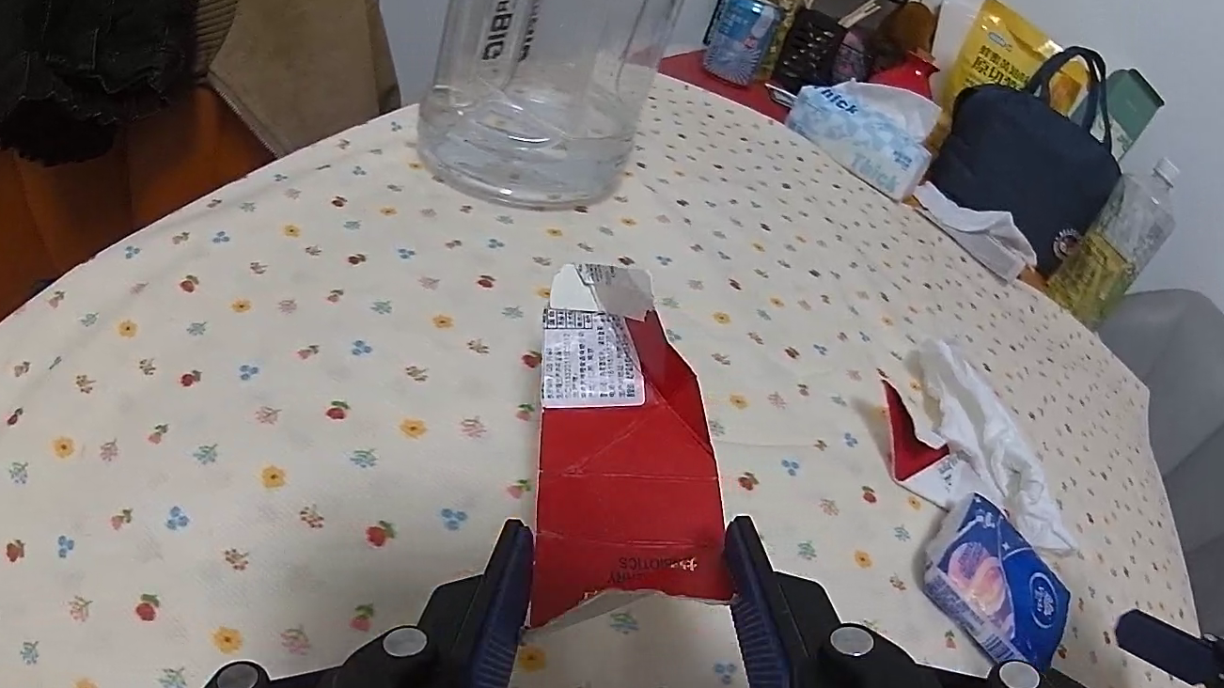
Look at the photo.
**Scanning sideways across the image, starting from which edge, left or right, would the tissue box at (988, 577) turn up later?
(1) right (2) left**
2

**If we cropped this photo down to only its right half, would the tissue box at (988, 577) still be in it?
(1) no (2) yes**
2

